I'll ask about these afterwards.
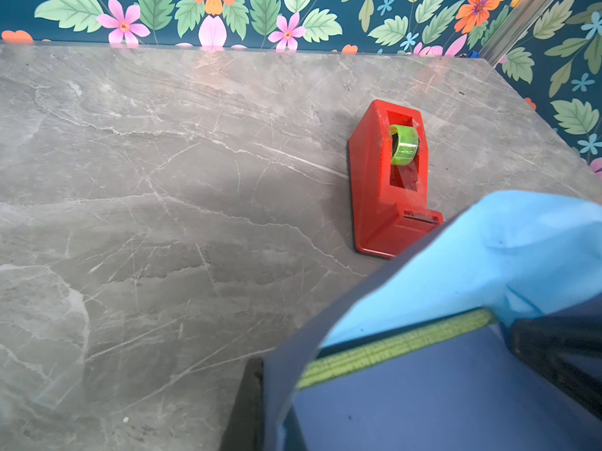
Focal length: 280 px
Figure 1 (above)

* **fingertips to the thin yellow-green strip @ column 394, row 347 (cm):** 6.2
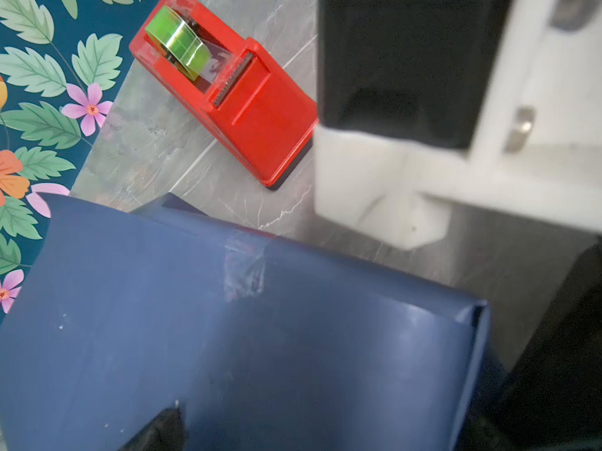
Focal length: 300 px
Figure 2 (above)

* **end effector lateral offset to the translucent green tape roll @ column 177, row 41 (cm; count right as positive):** -9.1
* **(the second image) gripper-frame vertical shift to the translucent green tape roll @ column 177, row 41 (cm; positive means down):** -11.6
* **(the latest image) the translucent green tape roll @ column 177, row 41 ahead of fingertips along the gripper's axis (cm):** 17.2
